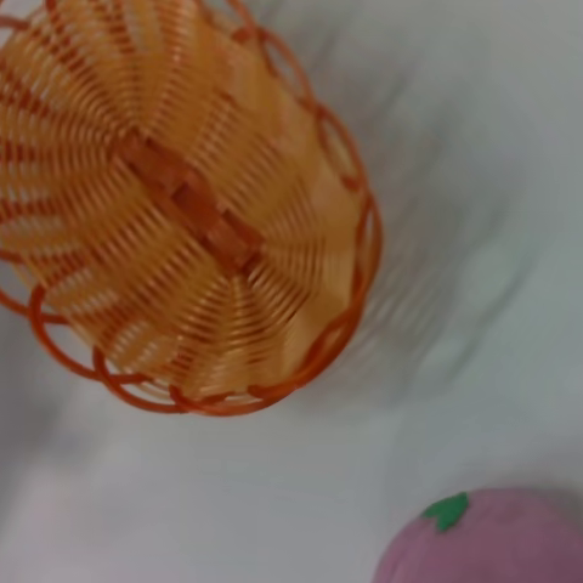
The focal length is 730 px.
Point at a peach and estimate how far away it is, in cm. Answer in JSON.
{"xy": [487, 544], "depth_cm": 18.8}
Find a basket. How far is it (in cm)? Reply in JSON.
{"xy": [171, 201], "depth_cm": 27.2}
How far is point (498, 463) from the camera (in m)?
0.23
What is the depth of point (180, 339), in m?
0.25
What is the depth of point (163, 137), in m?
0.28
